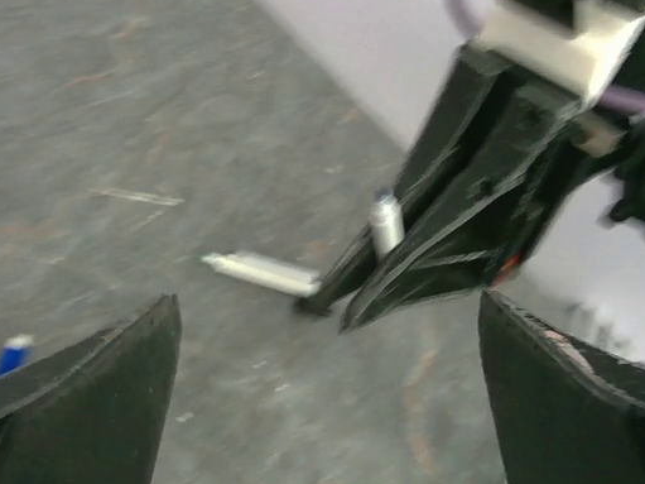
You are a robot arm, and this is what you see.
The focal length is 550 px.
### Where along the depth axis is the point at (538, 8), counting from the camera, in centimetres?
21.7 cm.

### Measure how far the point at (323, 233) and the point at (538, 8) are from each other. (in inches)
13.8 in.

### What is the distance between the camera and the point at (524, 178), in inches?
9.0 in.

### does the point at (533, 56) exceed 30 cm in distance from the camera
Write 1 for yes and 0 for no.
0

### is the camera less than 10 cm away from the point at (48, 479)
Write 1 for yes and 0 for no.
1

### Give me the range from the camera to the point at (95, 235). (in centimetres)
41.6 cm.

